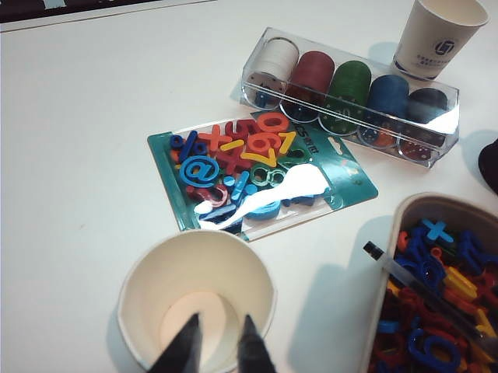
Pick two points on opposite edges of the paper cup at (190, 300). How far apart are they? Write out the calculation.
True size ≈ 7.4 cm
Endpoints: (119, 295), (275, 306)
Size in the image = √((275 - 119)² + (306 - 295)²) = 156 px
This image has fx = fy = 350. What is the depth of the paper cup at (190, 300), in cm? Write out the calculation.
Distance from the camera = focal length · true size / size in the image = 350 · 7.4 / 156 = 16.6 cm
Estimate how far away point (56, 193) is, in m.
0.284
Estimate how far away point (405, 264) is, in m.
0.257
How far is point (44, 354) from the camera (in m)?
0.224
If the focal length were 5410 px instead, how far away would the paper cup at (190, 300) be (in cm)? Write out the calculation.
Distance from the camera = focal length · true size / size in the image = 5410 · 7.4 / 156 = 256.6 cm
